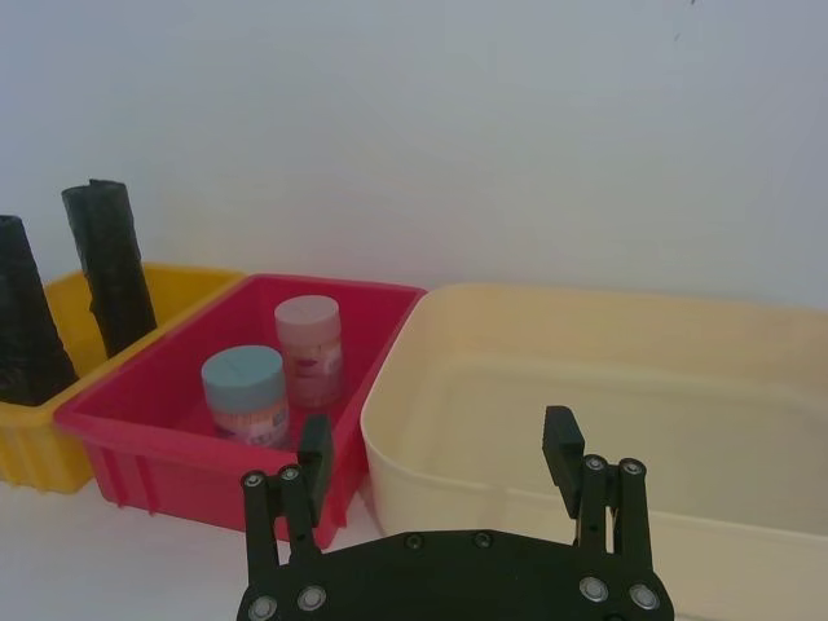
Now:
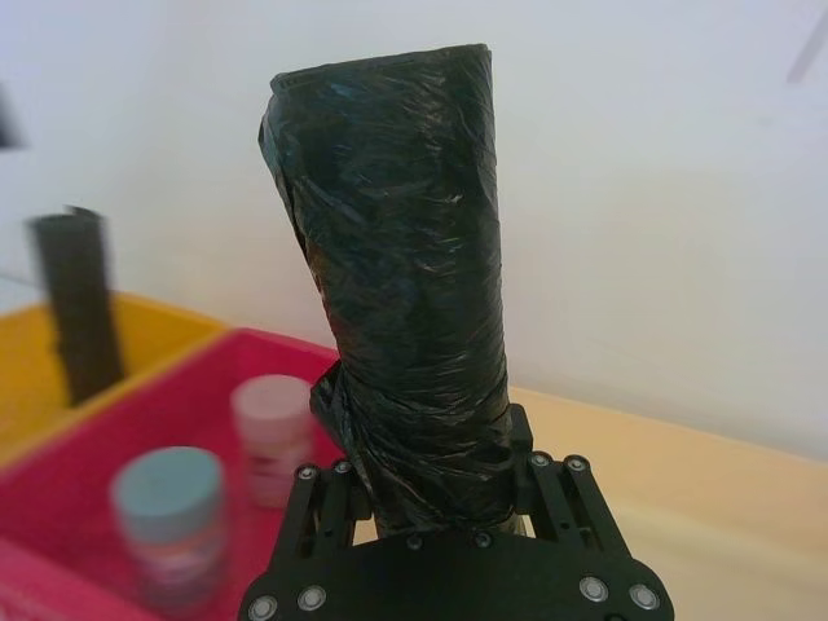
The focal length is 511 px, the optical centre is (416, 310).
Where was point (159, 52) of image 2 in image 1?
[77, 24]
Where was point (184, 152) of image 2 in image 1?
[118, 122]
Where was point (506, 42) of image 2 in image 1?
out of view
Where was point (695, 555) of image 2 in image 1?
[624, 391]
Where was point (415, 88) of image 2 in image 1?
moved
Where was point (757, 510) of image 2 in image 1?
[666, 349]
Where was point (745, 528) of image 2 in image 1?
[660, 365]
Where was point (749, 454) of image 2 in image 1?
[655, 304]
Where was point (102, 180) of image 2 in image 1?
[34, 163]
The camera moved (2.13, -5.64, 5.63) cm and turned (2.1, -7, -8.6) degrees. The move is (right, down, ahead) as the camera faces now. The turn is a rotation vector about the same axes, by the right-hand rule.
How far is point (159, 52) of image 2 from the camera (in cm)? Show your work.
Same point in image 1: (77, 24)
Lens distortion: small
Without the rotation = (77, 24) rotated by (-2.1, 7, 8.6) degrees = (206, 26)
Shift in x = 206 - 159 = 47 px
Pixels from centre = 206 - 416 = -210 px
Depth = (focal length · move right - pixels from centre · move ahead) / shift = (511 · 2.13 - (-210) · 5.63) / 47 = (1088.43 - (-1182.3)) / 47 = 2270.73 / 47 = 48.3 cm
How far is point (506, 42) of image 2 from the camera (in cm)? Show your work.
Same point in image 1: out of view, so can't triangulate
Depth ≈ 36.6 cm
